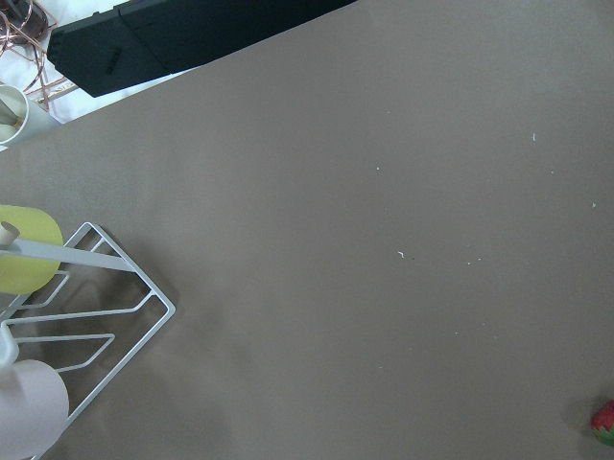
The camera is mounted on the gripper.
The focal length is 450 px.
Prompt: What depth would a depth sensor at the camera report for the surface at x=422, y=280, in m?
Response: 0.412

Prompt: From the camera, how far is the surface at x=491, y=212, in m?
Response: 0.412

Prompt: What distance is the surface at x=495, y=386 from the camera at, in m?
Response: 0.388

